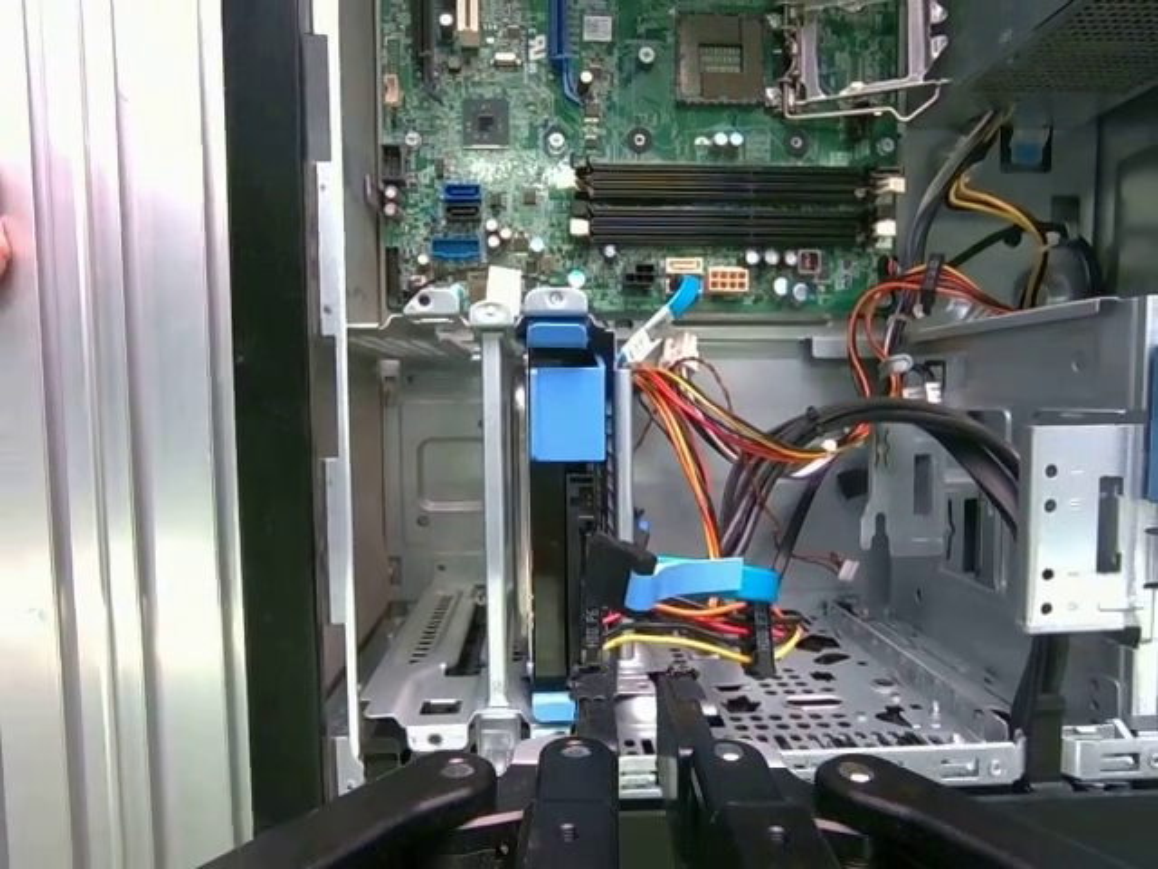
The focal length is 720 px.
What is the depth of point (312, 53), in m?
0.18
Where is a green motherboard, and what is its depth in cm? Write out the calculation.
Location: (597, 145)
Edges: (382, 157), (896, 157)
Size in the image = 896 - 382 = 514 px
Real size ≈ 24.4 cm
Distance = focal length × real size / size in the image = 720 × 24.4 / 514 = 34.2 cm
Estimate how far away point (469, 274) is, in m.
0.34
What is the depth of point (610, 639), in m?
0.20
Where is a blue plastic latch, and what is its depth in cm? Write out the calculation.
Location: (569, 397)
Edges: (567, 368), (567, 460)
Size in the image = 460 - 368 = 92 px
Real size ≈ 2.6 cm
Distance = focal length × real size / size in the image = 720 × 2.6 / 92 = 20.3 cm
